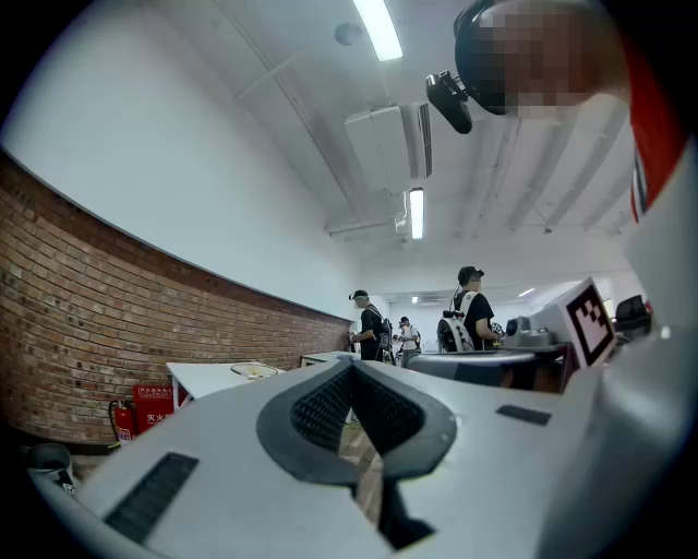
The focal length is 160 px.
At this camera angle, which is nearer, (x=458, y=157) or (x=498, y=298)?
(x=458, y=157)

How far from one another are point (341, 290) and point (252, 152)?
260.9 cm

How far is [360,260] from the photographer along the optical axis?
4.427m

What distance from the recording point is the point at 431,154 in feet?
4.712

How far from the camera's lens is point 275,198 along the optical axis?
65.26 inches

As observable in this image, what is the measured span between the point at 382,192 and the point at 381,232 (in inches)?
31.30

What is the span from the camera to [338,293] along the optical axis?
311.3 centimetres

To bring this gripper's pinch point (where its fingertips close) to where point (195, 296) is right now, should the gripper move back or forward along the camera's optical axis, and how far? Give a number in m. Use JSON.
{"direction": "forward", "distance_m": 0.890}

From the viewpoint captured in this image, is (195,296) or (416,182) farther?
(416,182)

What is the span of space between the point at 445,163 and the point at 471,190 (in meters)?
0.823

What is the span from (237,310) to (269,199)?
1.186 metres

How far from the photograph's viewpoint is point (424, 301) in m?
4.662

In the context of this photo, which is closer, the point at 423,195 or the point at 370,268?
the point at 423,195

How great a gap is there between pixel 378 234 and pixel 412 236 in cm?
66.4

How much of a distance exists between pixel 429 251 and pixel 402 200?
89.65 inches

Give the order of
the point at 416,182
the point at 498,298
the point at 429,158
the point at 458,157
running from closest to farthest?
the point at 429,158
the point at 458,157
the point at 416,182
the point at 498,298

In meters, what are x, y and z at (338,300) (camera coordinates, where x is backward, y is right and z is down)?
(-3.095, -0.171, 0.396)

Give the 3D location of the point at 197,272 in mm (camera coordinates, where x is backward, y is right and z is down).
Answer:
(-1024, -1161, -58)

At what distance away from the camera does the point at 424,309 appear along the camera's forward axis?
4656 mm

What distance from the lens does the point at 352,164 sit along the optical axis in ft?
6.866

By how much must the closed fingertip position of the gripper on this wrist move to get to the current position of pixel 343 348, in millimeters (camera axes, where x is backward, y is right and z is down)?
(-3377, -111, 1471)

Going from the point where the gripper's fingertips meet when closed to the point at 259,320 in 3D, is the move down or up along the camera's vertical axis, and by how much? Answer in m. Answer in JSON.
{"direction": "down", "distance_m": 0.367}

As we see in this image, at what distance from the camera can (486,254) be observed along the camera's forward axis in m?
3.330

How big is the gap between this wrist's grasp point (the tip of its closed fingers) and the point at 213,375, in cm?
119.9

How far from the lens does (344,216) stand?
9.726 feet

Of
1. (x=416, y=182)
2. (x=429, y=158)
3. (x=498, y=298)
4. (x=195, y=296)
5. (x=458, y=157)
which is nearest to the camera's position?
(x=195, y=296)

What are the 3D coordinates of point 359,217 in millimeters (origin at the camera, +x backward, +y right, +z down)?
(-2972, 218, -1161)
